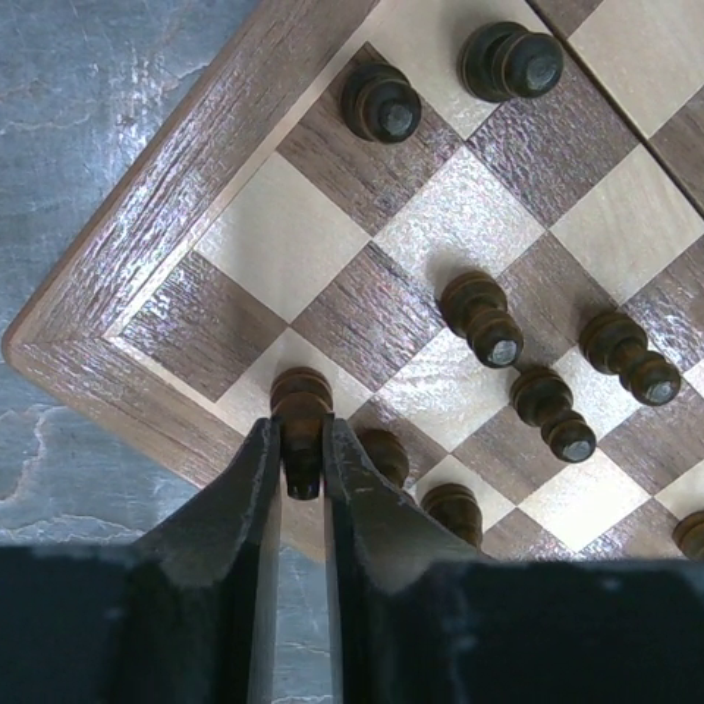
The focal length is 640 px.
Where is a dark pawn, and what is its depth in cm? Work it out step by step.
Location: (613, 336)
Edges: (592, 321), (670, 399)
Apparent span = sqrt((670 - 592)^2 + (399 - 321)^2) = 110 px
True span: about 2.7 cm
Depth = focal length * true span / apparent span = 640 * 2.7 / 110 = 15.7 cm
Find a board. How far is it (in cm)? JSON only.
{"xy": [280, 235], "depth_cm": 14.9}
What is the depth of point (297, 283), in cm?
15.5
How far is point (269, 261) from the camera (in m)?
0.15
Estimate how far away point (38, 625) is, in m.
0.03
